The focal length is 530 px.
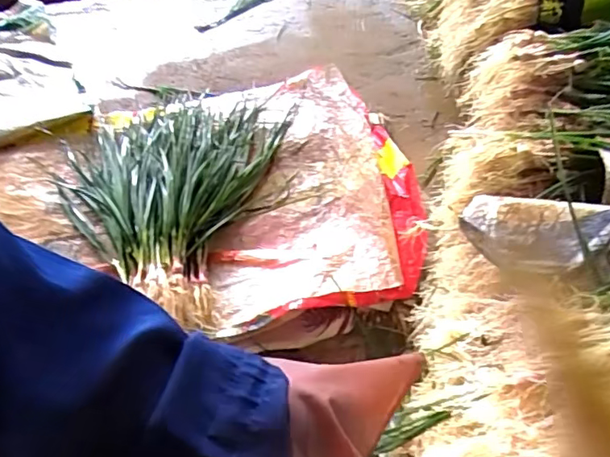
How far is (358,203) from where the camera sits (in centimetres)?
96.2

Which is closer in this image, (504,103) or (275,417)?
(275,417)

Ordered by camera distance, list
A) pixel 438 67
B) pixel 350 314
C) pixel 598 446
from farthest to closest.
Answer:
pixel 438 67 → pixel 350 314 → pixel 598 446

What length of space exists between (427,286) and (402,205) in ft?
0.590

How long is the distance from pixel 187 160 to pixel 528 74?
1.995 ft

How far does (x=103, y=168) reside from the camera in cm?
102.0

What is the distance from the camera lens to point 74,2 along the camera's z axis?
1.383m

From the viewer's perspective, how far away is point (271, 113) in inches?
44.33

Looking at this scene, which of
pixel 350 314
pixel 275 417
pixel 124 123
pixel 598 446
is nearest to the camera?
pixel 275 417

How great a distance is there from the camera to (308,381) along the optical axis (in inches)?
14.10

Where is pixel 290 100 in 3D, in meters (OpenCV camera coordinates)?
(-0.031, -0.280, 1.135)

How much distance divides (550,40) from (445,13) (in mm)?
468

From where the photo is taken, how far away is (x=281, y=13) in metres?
1.410

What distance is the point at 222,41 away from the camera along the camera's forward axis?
4.485 feet

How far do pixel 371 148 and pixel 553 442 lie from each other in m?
0.681

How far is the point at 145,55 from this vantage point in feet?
4.246

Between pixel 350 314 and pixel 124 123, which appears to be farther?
pixel 124 123

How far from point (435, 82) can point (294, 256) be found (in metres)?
0.606

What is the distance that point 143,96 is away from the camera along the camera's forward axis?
3.910ft

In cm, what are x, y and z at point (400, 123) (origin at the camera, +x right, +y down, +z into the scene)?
(21.5, -23.8, 117.3)

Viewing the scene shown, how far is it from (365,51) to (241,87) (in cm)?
35.5

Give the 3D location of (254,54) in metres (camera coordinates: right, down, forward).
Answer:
(-0.125, -0.432, 1.282)

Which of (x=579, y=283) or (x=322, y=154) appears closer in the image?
(x=579, y=283)
